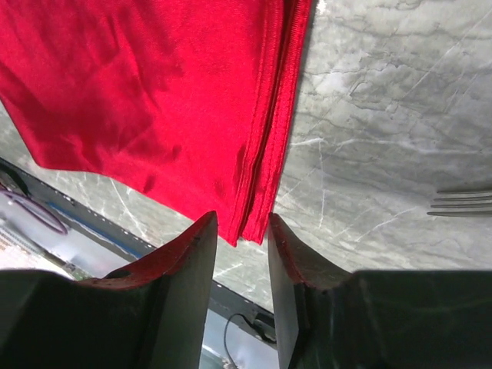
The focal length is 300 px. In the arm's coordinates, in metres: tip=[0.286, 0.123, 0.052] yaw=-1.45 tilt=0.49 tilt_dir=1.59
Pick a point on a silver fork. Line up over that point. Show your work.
Silver fork: pixel (473, 199)
Where the gripper would land: (274, 171)
Gap right in the picture ≈ 0.091 m
Gap up in the picture ≈ 0.024 m, after correcting for the viewing angle (in raw pixels, the point is below the landing spot)
Picture right, in the arm's axes = (cos(yaw), sin(yaw)) = (cos(-1.45), sin(-1.45)) = (0.121, -0.993)
Picture up, in the arm's axes = (-sin(yaw), cos(yaw)) = (0.993, 0.121)
Move = gap right × picture right + gap up × picture up = 0.091 × (0.121, -0.993) + 0.024 × (0.993, 0.121) = (0.035, -0.087) m
New position = tip + move = (0.286, 0.123) + (0.035, -0.087) = (0.321, 0.036) m
Distance to move = √(0.035² + (-0.087)²) = 0.094 m
Lined up already (within 0.02 m)? 0.094 ≥ 0.02, so no
